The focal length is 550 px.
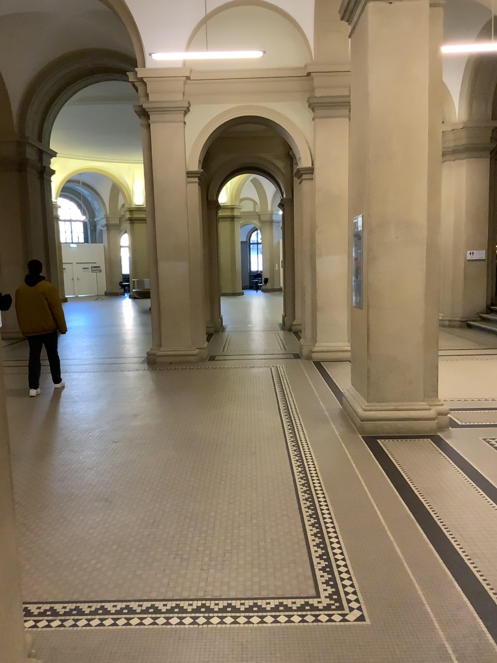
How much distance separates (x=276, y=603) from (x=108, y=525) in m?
1.31

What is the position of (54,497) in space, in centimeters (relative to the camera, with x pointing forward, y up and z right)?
(394, -124, -138)

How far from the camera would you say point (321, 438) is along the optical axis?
4.98 metres

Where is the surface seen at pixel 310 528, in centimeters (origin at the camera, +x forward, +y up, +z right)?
(337, -125, 39)

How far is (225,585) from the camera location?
2787 mm

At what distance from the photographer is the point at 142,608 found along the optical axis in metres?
2.61

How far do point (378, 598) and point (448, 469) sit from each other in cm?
184

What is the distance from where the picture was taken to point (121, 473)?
4293mm

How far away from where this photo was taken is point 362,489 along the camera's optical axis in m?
3.90

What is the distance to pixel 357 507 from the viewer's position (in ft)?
11.9

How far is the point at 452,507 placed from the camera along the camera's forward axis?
3580 millimetres

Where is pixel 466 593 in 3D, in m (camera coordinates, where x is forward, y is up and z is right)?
(2.68, -1.31, 1.06)

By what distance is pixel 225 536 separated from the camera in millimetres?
3293

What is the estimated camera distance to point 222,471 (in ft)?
14.1
